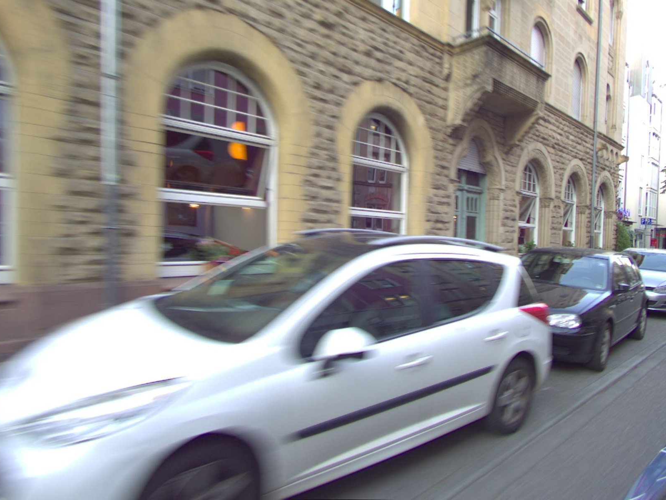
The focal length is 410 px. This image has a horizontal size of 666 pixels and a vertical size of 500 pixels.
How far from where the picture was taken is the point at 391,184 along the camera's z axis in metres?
9.00

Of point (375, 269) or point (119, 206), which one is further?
point (119, 206)

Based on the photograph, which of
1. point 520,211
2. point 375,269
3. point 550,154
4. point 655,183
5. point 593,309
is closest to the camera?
point 375,269

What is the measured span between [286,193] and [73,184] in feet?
9.27

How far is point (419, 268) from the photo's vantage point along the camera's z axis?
284 centimetres

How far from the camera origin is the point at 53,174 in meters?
4.47

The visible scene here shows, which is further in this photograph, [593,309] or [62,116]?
[593,309]

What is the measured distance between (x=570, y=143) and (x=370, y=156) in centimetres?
815

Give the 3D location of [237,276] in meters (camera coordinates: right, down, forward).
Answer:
(-0.71, 0.19, 3.09)

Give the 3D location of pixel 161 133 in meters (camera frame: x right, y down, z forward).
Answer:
(-2.14, -1.41, 5.20)

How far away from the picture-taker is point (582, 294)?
200 inches

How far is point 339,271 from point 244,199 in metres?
4.10

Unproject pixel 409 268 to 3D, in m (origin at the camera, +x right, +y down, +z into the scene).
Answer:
(0.52, 0.12, 2.80)

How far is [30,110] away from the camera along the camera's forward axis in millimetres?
4342

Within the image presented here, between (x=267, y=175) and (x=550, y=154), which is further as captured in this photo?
(x=550, y=154)

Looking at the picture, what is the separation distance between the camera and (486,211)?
429 inches

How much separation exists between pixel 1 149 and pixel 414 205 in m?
6.65

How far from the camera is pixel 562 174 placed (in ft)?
43.4

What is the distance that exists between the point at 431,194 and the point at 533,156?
17.0 ft

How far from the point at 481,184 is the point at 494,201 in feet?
1.78

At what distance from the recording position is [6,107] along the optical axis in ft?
15.2

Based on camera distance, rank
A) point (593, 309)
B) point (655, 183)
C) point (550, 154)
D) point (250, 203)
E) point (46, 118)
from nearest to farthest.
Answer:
1. point (46, 118)
2. point (593, 309)
3. point (250, 203)
4. point (550, 154)
5. point (655, 183)

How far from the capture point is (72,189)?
4.57m
